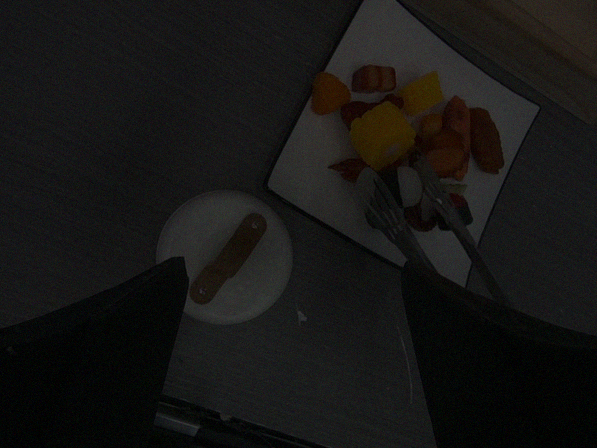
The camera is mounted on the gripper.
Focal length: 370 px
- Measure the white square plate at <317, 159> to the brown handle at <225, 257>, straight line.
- about 116 millimeters
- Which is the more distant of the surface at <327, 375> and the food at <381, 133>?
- the surface at <327, 375>
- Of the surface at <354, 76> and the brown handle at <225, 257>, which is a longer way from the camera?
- the surface at <354, 76>
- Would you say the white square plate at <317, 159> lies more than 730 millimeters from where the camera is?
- nope
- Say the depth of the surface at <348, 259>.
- about 335 millimeters
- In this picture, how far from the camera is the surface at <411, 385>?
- about 353 millimeters
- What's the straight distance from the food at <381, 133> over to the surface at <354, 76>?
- about 76 millimeters
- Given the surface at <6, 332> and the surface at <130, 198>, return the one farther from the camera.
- the surface at <130, 198>
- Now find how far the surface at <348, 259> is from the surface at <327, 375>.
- about 107 millimeters
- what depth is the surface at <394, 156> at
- about 300 millimeters
